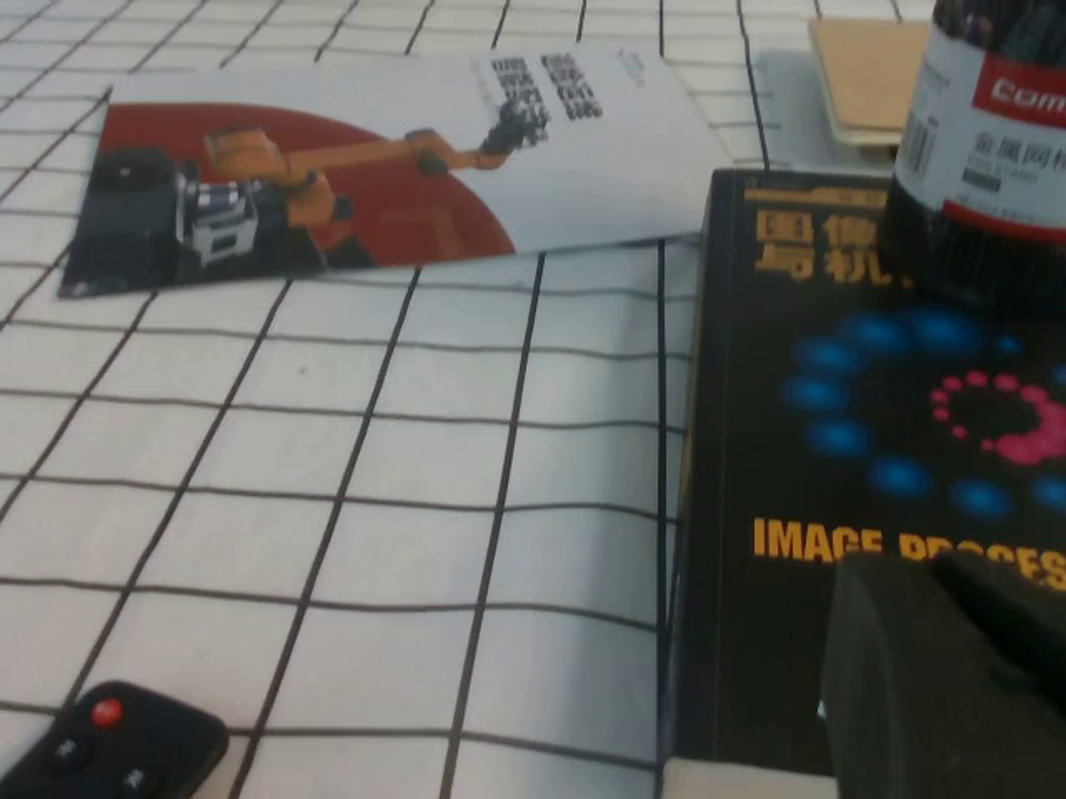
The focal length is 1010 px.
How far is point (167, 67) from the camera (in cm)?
54.2
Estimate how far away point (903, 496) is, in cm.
25.0
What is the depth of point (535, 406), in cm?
32.3
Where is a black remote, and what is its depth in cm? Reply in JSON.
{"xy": [109, 749], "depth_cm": 22.4}
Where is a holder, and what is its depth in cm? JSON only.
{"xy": [991, 119], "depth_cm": 28.2}
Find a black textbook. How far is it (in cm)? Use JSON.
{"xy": [833, 416], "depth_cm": 27.3}
